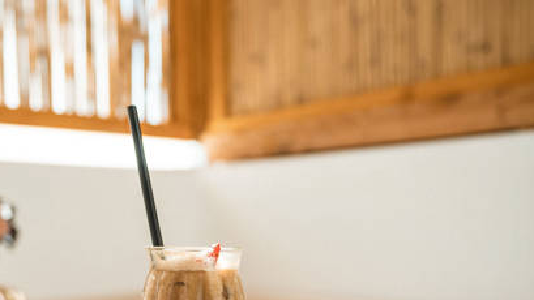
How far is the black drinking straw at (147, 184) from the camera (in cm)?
75.1
